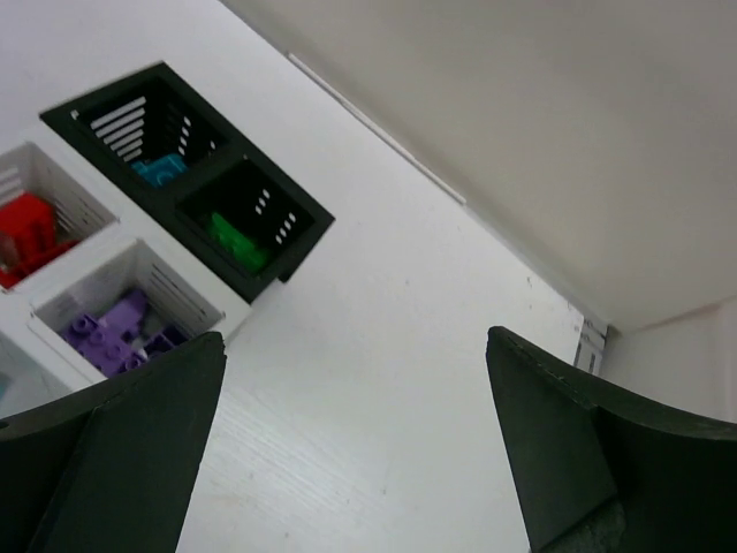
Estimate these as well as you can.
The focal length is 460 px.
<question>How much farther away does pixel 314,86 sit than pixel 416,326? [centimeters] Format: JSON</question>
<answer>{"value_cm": 8.7}</answer>
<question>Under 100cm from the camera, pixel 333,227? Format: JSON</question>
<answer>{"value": true}</answer>
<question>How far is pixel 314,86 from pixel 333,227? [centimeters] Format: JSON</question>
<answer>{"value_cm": 22.1}</answer>
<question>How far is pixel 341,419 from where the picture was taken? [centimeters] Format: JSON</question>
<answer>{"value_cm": 44.3}</answer>
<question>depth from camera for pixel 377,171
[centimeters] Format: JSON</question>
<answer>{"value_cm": 60.7}</answer>
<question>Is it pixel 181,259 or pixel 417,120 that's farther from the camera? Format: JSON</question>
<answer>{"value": "pixel 417,120"}</answer>
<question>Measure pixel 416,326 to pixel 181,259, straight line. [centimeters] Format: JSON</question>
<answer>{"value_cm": 30.0}</answer>
